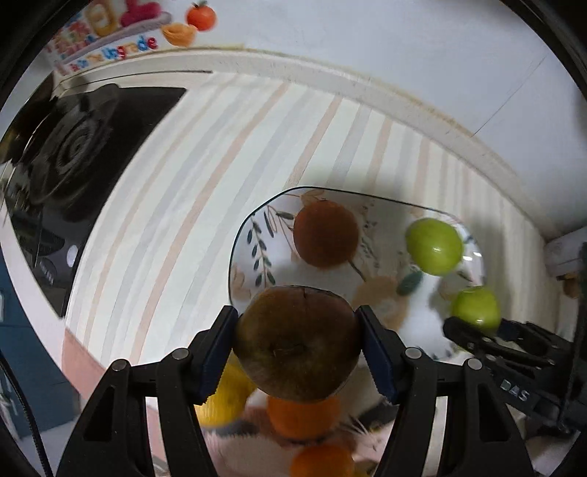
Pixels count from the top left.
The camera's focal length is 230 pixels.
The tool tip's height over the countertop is 78mm.
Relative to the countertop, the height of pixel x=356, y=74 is 44mm.
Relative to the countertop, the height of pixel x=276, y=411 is 41mm.
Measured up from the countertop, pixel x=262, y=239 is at 16mm.
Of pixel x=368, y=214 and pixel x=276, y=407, pixel x=276, y=407 is higher.
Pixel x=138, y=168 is 0mm above the countertop.
